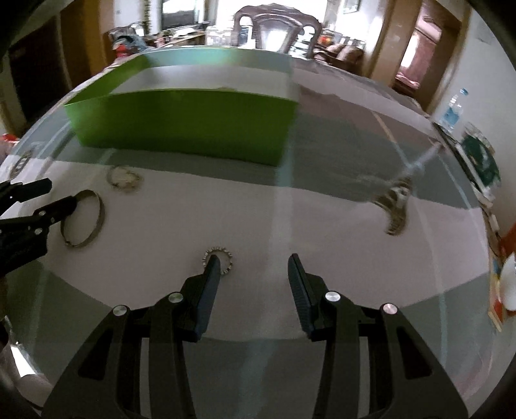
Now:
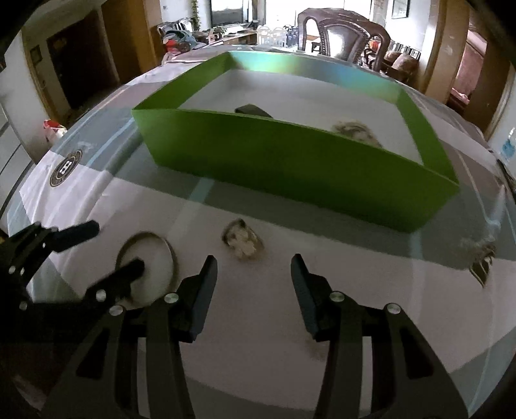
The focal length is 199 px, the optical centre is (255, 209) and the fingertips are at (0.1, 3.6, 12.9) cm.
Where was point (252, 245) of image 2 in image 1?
[126, 180]
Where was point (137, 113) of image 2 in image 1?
[67, 107]
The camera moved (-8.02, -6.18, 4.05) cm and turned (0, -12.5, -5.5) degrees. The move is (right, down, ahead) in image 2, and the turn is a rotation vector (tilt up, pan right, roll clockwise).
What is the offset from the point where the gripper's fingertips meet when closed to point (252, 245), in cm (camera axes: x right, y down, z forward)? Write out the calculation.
Same point in image 1: (126, 180)
Lens distortion: too large to triangulate
Estimated depth ≈ 13.7 cm
Right of the camera = (x − centre x) × depth ÷ focal length = (252 − 255) × 13.7 ÷ 199 = -0.2 cm
Down from the camera = (y − centre y) × depth ÷ focal length = (245 − 209) × 13.7 ÷ 199 = 2.5 cm
Offset = (right, down, depth) − fingertips = (-0.2, 2.5, 13.7) − (0.1, 3.6, 12.9) = (-0.3, -1.1, 0.8) cm
Between the fingers? maybe
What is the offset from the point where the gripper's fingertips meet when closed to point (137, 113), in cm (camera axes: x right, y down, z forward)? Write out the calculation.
Same point in image 1: (67, 107)
Lens distortion: too large to triangulate
Estimated depth ≈ 13.5 cm
Right of the camera ≈ -10.2 cm
Down from the camera ≈ -8.3 cm
Offset = (right, down, depth) − fingertips = (-10.2, -8.3, 13.5) − (0.1, 3.6, 12.9) = (-10.3, -11.9, 0.6) cm
Between the fingers? no
